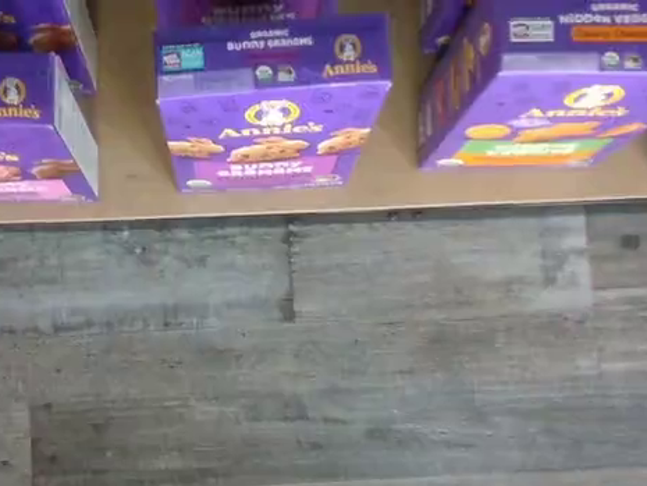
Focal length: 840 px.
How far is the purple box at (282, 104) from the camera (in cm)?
50.8
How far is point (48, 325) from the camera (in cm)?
75.3
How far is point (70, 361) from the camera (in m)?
0.749
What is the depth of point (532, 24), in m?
0.493
